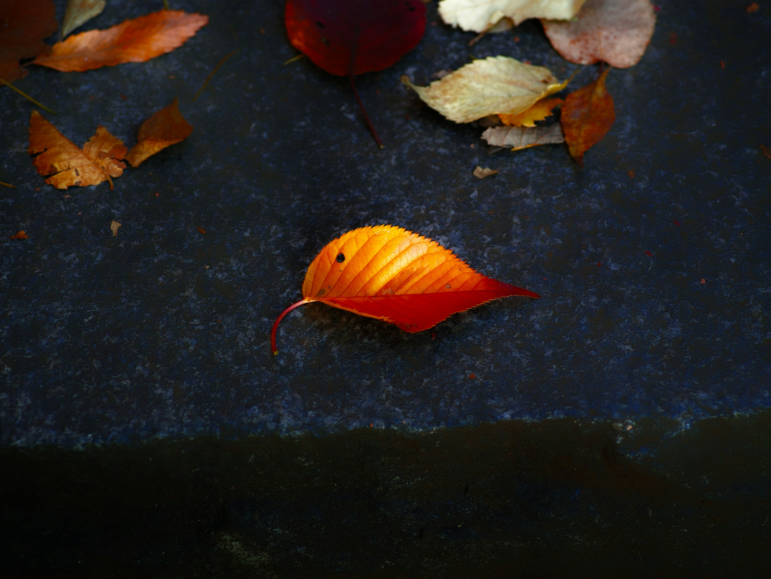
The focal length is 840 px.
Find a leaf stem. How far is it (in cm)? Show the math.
Location: (365, 113)
Endpoints: (348, 75), (381, 148)
Size in the image = sqrt((381 - 348)^2 + (148 - 75)^2) = 80 px
Actual size: about 3.2 cm
Distance from the camera = focal length * actual size / size in the image = 840 * 3.2 / 80 = 33.6 cm
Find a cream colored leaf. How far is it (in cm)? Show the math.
Location: (488, 89)
Endpoints: (420, 96), (567, 81)
Size in the image = sqrt((567 - 420)^2 + (96 - 81)^2) = 148 px
Actual size: about 5.8 cm
Distance from the camera = focal length * actual size / size in the image = 840 * 5.8 / 148 = 32.9 cm
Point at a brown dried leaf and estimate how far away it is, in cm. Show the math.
Location: (587, 116)
Endpoints: (573, 158), (606, 68)
Size in the image = sqrt((606 - 573)^2 + (158 - 68)^2) = 96 px
Actual size: about 3.7 cm
Distance from the camera = focal length * actual size / size in the image = 840 * 3.7 / 96 = 32.4 cm
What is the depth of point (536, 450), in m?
0.284
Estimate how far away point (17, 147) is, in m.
0.328
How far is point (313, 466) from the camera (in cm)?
28.5
